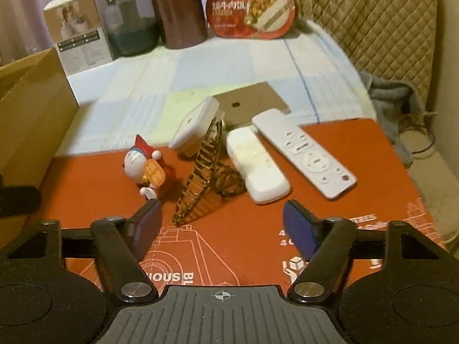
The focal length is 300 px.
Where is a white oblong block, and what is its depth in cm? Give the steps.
Location: (255, 167)
Edge pixels: (240, 175), (270, 155)
Size in the image = √((270 - 240)² + (175 - 155)²) = 36 px
Real size ≈ 3.7 cm
Distance from the camera = focal length · real size / size in the image = 300 · 3.7 / 36 = 30.8 cm
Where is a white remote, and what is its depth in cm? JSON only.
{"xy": [304, 152], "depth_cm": 30.3}
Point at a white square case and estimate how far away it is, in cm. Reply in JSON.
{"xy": [195, 132], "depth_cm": 31.4}
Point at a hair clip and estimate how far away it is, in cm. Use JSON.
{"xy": [202, 172], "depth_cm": 27.8}
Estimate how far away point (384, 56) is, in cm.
67.6
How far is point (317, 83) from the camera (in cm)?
43.3
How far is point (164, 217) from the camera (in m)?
0.284
